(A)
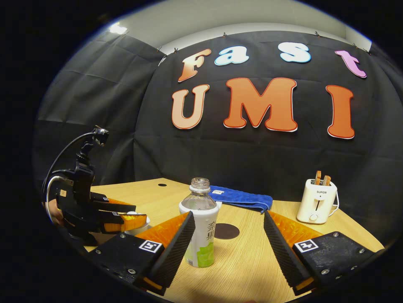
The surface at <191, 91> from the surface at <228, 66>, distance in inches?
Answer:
Estimated: 11.0 in.
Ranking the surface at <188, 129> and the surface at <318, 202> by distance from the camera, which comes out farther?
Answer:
The surface at <188, 129> is the farther one.
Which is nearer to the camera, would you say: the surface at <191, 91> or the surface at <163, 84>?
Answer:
The surface at <191, 91> is closer.
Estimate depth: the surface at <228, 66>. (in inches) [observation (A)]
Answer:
24.8 in or so.
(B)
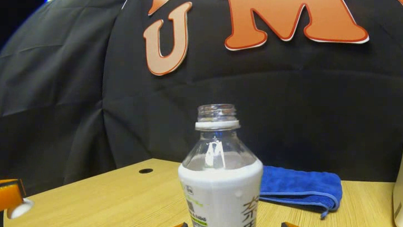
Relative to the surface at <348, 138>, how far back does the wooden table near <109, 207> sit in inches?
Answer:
I'd say 1.7 in.
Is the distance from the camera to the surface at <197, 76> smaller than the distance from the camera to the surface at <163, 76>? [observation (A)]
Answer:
yes
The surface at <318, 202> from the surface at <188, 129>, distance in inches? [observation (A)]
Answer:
Just about 28.5 in.
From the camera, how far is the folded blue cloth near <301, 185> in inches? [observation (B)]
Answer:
10.6 in.
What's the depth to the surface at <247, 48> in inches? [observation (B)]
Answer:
The depth is 15.6 in.
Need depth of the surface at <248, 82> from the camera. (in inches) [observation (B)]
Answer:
The depth is 16.1 in.
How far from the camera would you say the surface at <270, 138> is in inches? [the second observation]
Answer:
Looks like 15.7 in.
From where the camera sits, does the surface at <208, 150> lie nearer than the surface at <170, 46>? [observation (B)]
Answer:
yes
